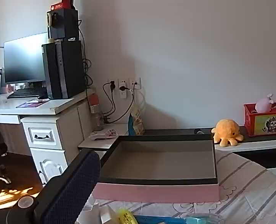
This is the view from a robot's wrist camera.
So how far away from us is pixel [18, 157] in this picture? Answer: Approximately 92.0 inches.
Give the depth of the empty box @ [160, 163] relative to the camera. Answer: Around 25.4 inches.
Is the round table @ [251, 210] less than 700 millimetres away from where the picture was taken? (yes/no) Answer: yes
